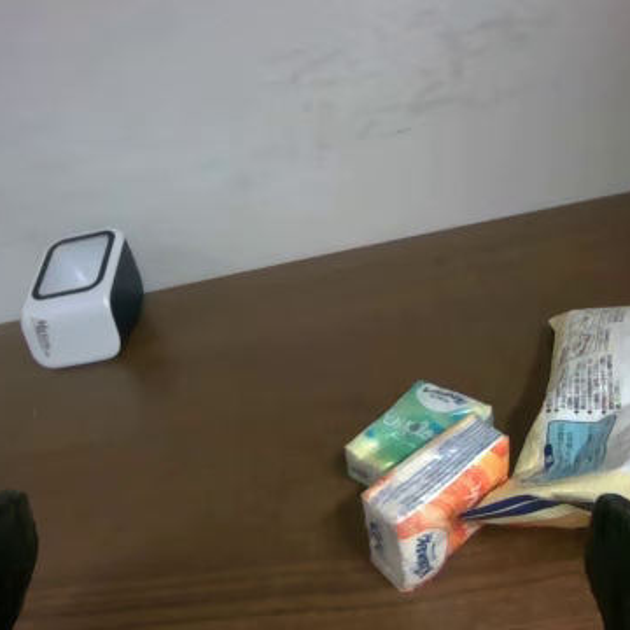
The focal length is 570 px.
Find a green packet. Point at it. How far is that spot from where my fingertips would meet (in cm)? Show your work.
Where the fingertips would meet: at (306, 521), depth ≈ 9.5 cm
Green packet: at (431, 408), depth ≈ 32.9 cm
Ahead = object depth − fingertip depth = 32.9 − 9.5 = 23.4 cm
Right of the fingertips ≈ 7.2 cm
Down from the fingertips ≈ 2.1 cm
Total distance = √(ahead² + right² + down²) = √(23.4² + 7.2² + 2.1²) = 24.6 cm
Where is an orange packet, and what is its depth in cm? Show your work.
Pixel: (415, 501)
Edge pixels: (372, 555), (508, 445)
Apparent span = √((508 − 372)² + (555 − 445)²) = 175 px
Real span ≈ 8.1 cm
Distance from the camera = focal length × real span / apparent span = 570 × 8.1 / 175 = 26.4 cm
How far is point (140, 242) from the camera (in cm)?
62.4
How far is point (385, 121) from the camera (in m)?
0.559
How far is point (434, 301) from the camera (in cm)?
48.9
